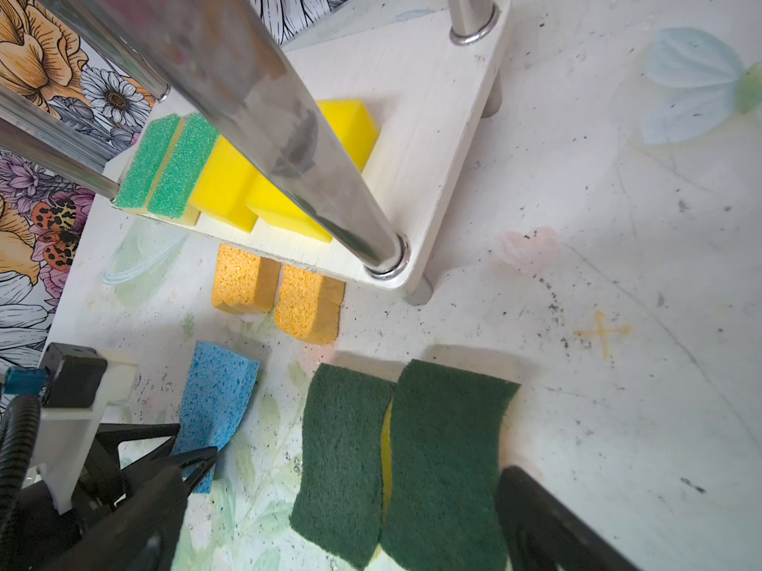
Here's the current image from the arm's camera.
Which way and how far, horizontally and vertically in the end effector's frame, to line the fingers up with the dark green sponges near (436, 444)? Shift 5.9 centimetres to the right and 7.0 centimetres down.
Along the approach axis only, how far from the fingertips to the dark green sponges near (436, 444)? 7.3 centimetres.
